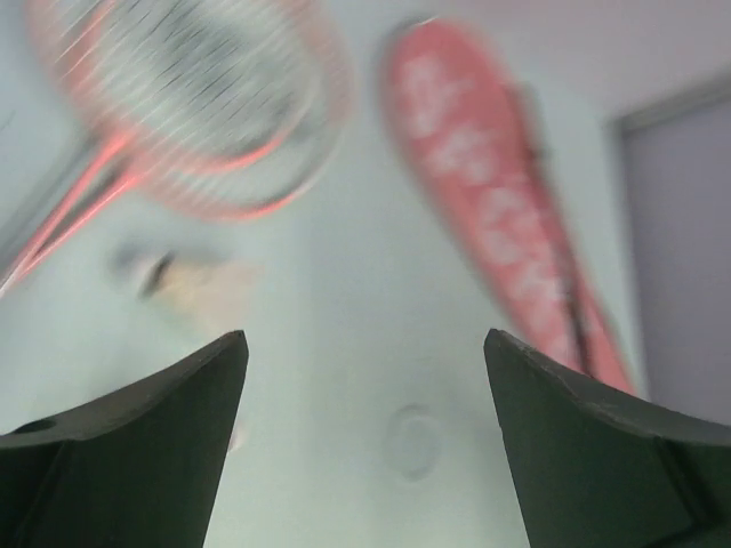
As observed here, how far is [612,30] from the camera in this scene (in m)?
0.637

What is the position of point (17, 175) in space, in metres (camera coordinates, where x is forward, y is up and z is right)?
(0.269, 0.062, -0.214)

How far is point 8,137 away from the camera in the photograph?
0.882ft

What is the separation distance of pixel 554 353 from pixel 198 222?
467 mm

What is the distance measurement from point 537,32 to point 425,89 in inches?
11.04

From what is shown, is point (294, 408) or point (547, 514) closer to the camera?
point (547, 514)

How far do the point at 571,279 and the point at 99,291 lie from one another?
1.838 ft

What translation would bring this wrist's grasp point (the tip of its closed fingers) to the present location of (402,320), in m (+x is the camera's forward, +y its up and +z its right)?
(0.294, -0.025, 0.035)

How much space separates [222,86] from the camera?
13.93 inches

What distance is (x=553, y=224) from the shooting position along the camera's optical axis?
606mm

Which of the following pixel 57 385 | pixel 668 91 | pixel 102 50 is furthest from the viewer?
pixel 668 91

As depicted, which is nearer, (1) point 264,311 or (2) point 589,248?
(1) point 264,311

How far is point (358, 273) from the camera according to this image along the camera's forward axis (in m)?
0.418

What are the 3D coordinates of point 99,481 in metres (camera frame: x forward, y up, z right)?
(0.069, -0.032, -0.042)

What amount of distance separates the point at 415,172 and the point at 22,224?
348mm

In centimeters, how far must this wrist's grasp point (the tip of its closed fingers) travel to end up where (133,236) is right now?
22.8

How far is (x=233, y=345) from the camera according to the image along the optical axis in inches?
5.30

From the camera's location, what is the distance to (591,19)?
615 mm

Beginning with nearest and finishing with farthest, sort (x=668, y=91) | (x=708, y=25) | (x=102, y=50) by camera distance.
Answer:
1. (x=102, y=50)
2. (x=708, y=25)
3. (x=668, y=91)

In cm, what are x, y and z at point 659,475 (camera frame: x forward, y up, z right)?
(6.0, -2.7, 3.9)

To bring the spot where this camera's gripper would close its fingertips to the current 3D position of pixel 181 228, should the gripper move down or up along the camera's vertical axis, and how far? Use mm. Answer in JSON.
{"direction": "up", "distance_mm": 53}

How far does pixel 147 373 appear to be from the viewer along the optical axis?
29.9 cm

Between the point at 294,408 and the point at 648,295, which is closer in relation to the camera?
the point at 294,408

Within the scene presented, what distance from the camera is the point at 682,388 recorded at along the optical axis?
0.780 m

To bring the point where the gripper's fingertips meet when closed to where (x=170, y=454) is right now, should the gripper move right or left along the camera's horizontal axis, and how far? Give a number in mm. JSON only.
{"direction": "left", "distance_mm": 40}

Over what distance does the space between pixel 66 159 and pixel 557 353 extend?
56.4 cm

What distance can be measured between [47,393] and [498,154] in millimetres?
513
